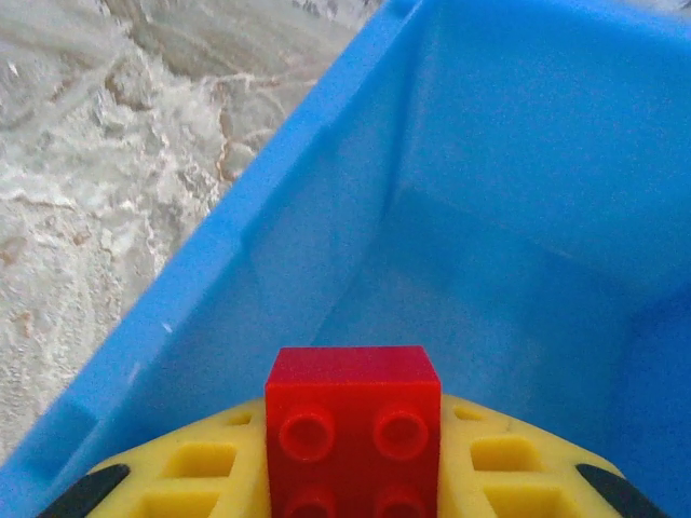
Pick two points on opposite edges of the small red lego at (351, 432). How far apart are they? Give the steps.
True span ≈ 3.1 cm
Opposite edges: (267, 432), (438, 432)
Apparent span = 438 − 267 = 171 px
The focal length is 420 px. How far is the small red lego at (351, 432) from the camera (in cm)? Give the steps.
Depth = focal length × true span ÷ apparent span = 420 × 3.1 ÷ 171 = 7.6 cm
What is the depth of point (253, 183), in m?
0.095
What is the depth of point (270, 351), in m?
0.141
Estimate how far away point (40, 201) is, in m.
0.222
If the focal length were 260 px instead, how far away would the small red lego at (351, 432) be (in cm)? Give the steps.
Depth = focal length × true span ÷ apparent span = 260 × 3.1 ÷ 171 = 4.7 cm
